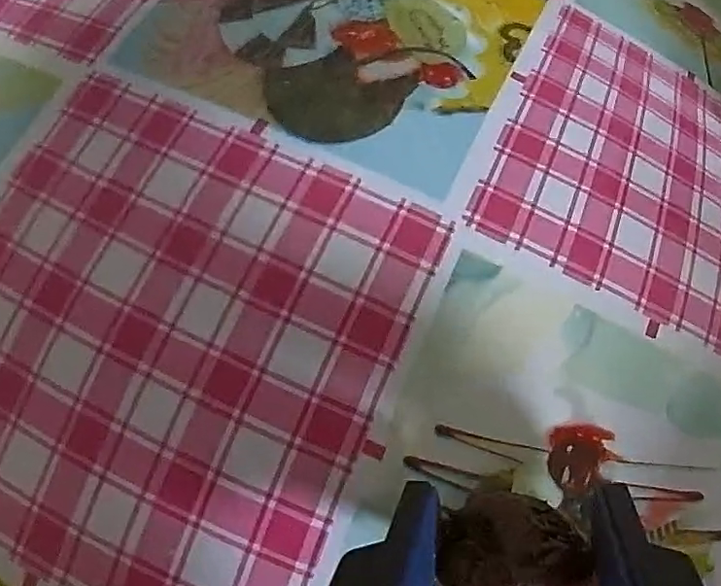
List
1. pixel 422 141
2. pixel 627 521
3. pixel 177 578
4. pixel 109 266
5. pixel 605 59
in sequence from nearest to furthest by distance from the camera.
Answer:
pixel 627 521 < pixel 177 578 < pixel 109 266 < pixel 422 141 < pixel 605 59

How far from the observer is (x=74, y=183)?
0.490ft

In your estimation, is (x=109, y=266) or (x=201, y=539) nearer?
(x=201, y=539)

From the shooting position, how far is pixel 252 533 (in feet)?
0.41

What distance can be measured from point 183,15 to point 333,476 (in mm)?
145

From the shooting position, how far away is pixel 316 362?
14.0cm

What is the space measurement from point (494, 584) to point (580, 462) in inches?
2.11

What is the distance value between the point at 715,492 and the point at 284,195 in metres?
0.14

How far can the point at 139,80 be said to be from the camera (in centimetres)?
16.1

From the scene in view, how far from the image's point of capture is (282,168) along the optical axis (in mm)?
156

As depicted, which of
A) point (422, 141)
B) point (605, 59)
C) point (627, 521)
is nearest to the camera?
point (627, 521)

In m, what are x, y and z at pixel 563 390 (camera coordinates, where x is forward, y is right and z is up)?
(0.144, 0.051, -0.025)

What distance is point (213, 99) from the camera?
0.16 m

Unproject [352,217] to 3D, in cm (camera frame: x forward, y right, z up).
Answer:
(15.3, -0.2, 1.9)

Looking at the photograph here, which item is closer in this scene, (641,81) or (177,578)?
(177,578)

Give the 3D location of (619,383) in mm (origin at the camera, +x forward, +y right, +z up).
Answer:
(146, 68, -24)

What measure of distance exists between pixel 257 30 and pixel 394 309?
0.10 meters

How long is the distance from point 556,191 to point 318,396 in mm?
88

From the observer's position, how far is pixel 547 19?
0.648 ft

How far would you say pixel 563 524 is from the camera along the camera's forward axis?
0.10m

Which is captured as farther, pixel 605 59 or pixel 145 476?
pixel 605 59

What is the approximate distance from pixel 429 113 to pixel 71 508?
14.1 centimetres

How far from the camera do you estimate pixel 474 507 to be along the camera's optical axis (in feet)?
0.34
